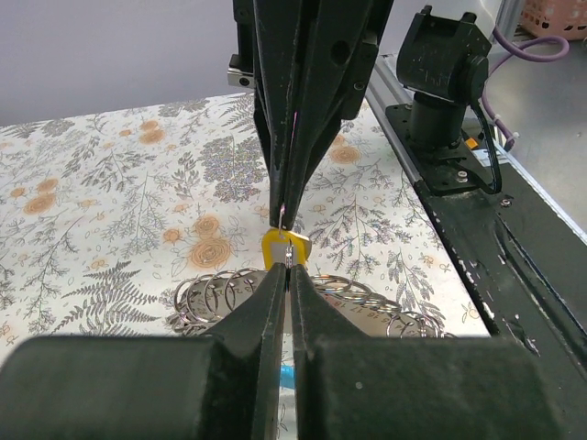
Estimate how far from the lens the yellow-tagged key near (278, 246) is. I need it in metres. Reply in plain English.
The estimated depth of the yellow-tagged key near (278, 246) from the camera is 0.174 m.

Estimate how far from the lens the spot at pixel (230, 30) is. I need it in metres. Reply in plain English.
The estimated depth of the spot at pixel (230, 30) from the camera is 0.611 m.

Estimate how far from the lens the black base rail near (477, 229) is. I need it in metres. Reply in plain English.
The estimated depth of the black base rail near (477, 229) from the camera is 0.358 m.

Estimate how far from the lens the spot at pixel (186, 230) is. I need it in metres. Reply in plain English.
The estimated depth of the spot at pixel (186, 230) from the camera is 0.399 m.

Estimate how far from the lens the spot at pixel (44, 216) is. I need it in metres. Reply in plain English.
The estimated depth of the spot at pixel (44, 216) from the camera is 0.440 m.

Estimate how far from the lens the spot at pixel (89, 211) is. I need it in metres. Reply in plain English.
The estimated depth of the spot at pixel (89, 211) from the camera is 0.439 m.

